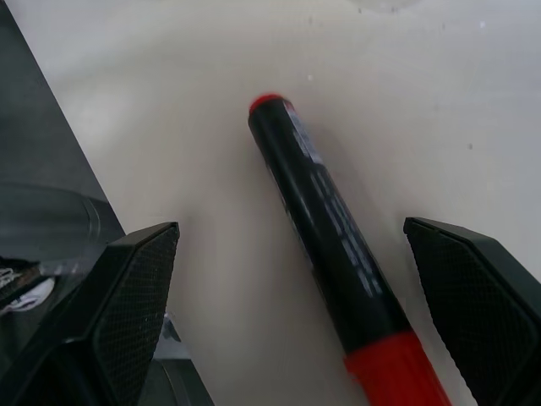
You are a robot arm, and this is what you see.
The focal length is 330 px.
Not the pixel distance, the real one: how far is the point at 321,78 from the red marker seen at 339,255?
87 mm
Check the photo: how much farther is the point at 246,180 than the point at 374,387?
50 mm
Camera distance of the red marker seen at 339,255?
95 mm
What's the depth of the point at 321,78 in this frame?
146 mm
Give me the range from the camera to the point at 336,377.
96 mm
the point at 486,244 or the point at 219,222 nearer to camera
The point at 486,244
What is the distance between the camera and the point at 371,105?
137 mm
